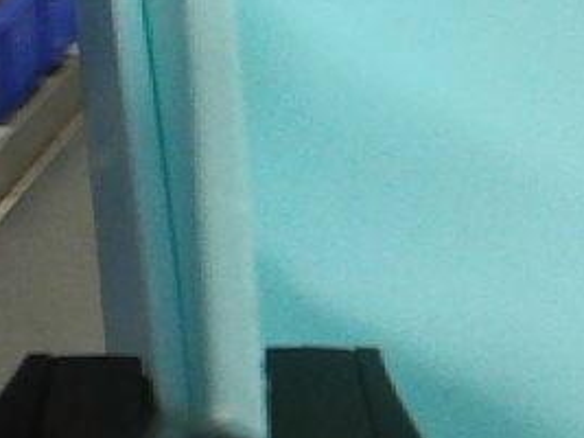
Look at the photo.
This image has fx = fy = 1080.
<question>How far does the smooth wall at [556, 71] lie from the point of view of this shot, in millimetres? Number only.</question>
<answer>207</answer>
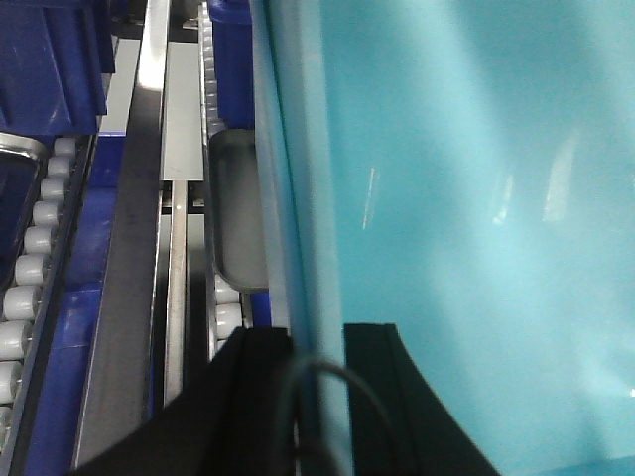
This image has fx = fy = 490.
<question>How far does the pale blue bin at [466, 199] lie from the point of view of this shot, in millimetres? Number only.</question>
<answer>215</answer>
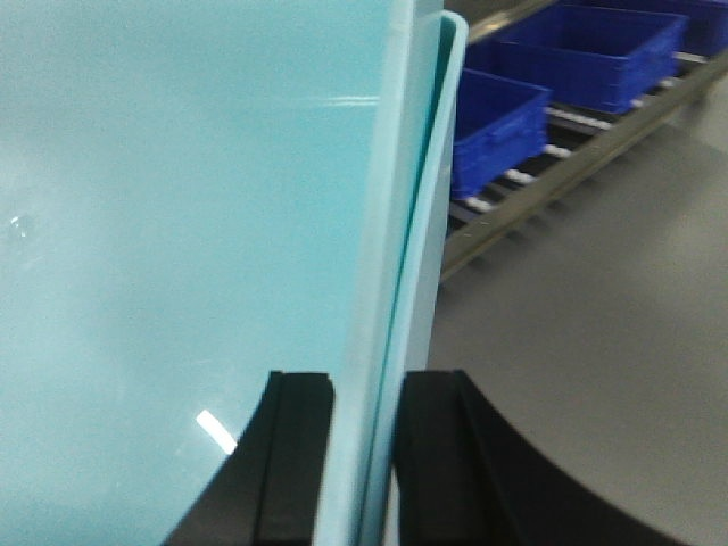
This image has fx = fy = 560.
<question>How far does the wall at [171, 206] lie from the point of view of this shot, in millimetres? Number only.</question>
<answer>221</answer>
